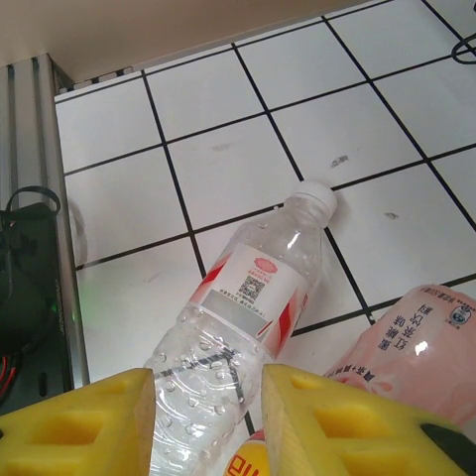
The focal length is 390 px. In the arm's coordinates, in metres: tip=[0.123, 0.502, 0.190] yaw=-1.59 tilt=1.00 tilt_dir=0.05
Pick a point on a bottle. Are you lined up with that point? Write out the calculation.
Bottle: at (234, 326)
Going straight down, the gripper lands at: (237, 434)
Gap right in the picture: about 0.003 m
Gap up in the picture: about 0.050 m
Picture right, in the arm's axes = (cos(yaw), sin(yaw)) = (cos(-1.59), sin(-1.59)) = (-0.019, -1.000)
Picture up, in the arm's axes = (-sin(yaw), cos(yaw)) = (1.000, -0.019)
Move = gap right * picture right + gap up * picture up = 0.003 * (-0.019, -1.000) + 0.050 * (1.000, -0.019) = (0.050, -0.004) m
Goal = tip + move = (0.123, 0.502) + (0.050, -0.004) = (0.173, 0.498) m
Length of the move = sqrt(0.050^2 + (-0.004)^2) = 0.050 m
Lined up (within 0.02 m)? 0.050 >= 0.02, so no
